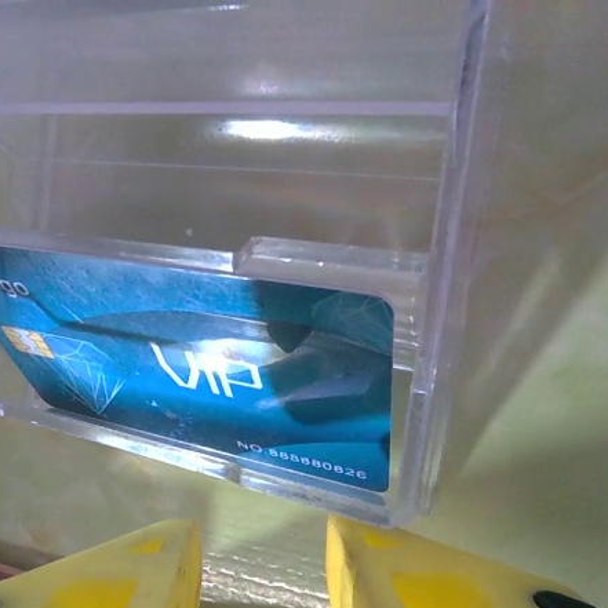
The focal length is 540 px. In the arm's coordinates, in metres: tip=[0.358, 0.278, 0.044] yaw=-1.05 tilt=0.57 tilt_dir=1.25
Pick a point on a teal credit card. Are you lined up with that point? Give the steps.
Teal credit card: pixel (182, 374)
Spot straight below the gripper: (313, 492)
Offset right in the picture ≈ -0.016 m
Offset up in the picture ≈ 0.029 m
Picture right, in the arm's axes = (cos(yaw), sin(yaw)) = (cos(-1.05), sin(-1.05)) = (0.498, -0.867)
Picture up, in the arm's axes = (-sin(yaw), cos(yaw)) = (0.867, 0.498)
Move = offset right × picture right + offset up × picture up = -0.016 × (0.498, -0.867) + 0.029 × (0.867, 0.498) = (0.017, 0.028) m
Target = tip + move = (0.358, 0.278) + (0.017, 0.028) = (0.375, 0.306) m
Distance to move = √(0.017² + 0.028²) = 0.033 m
Lined up (within 0.02 m)? 0.033 ≥ 0.02, so no
